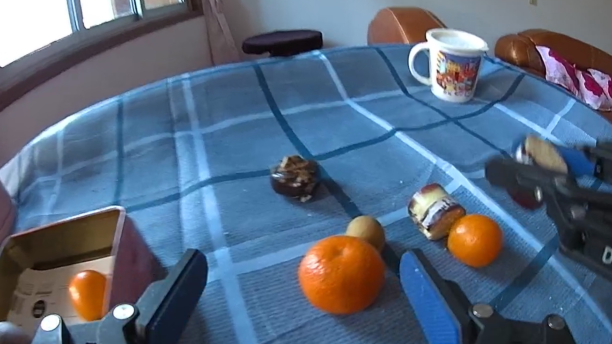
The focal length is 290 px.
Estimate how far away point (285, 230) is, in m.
0.208
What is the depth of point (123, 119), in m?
0.327
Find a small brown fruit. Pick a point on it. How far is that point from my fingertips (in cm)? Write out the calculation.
Where the fingertips would meet: pixel (301, 250), depth ≈ 13.1 cm
Small brown fruit: pixel (364, 228), depth ≈ 17.7 cm
Forward = object depth - fingertip depth = 17.7 - 13.1 = 4.6 cm
Right of the fingertips ≈ 3.9 cm
Down from the fingertips ≈ -0.1 cm
Distance = √(forward² + right² + down²) = √(4.6² + 3.9² + (-0.1)²) = 6.0 cm
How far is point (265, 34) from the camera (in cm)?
210.8
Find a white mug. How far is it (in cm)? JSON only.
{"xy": [457, 53], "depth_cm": 33.2}
